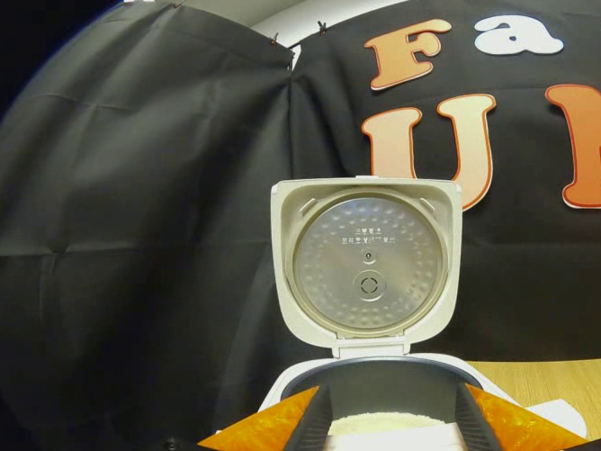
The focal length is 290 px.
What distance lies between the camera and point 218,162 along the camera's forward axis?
2.656 ft

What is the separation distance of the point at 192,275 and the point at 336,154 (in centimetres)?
61.3

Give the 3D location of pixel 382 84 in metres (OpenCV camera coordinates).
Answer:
(0.204, -0.491, 0.749)

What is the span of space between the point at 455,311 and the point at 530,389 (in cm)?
27.4

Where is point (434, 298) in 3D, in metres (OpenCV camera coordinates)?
(0.180, 0.112, 0.349)

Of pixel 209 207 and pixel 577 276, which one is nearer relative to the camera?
pixel 577 276

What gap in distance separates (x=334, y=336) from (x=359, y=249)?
14.6 centimetres

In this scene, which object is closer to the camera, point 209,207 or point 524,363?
point 524,363

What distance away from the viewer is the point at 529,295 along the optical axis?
1.436ft

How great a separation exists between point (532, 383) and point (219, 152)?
1038 mm

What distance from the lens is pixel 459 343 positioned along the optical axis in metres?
0.556

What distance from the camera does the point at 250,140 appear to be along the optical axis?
2.998 ft

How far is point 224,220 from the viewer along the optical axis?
0.796 metres

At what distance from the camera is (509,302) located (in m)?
0.473

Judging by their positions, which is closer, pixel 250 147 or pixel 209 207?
pixel 209 207

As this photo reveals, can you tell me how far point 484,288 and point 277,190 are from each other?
0.489 metres

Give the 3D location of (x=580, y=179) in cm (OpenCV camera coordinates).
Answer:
(50.8, -13.1, 34.7)

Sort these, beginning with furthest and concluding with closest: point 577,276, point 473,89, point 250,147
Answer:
1. point 250,147
2. point 473,89
3. point 577,276

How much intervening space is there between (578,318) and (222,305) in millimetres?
859

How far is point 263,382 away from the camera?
703 mm

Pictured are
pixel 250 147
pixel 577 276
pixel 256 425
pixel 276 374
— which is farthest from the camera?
pixel 250 147

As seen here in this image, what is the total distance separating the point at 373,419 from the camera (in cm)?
30.5

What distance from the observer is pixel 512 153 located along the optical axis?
0.461 meters
